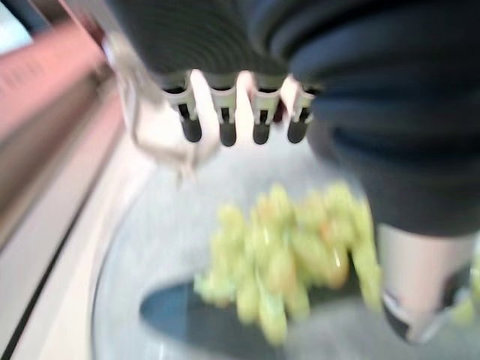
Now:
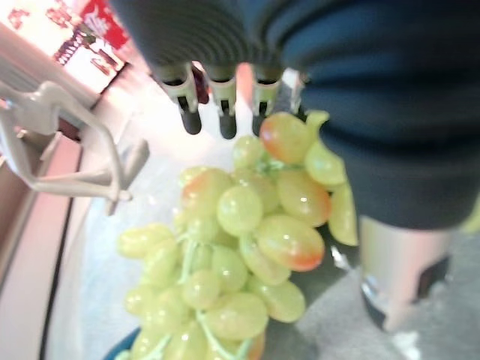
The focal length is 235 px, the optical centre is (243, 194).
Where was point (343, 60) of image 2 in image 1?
on the gripper
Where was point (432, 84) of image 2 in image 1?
on the gripper
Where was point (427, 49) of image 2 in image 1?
on the gripper
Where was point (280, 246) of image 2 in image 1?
[307, 249]
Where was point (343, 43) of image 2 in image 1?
on the gripper
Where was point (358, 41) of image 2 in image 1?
on the gripper
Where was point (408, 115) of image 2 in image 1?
on the gripper
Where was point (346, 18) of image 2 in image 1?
on the gripper
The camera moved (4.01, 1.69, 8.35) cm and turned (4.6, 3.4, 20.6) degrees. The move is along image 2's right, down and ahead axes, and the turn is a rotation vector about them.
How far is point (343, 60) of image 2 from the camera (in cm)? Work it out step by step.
Same point in image 1: it moves with the camera, so can't triangulate
Depth ~ 4.8 cm
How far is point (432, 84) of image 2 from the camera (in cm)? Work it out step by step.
Same point in image 1: it moves with the camera, so can't triangulate
Depth ~ 4.1 cm
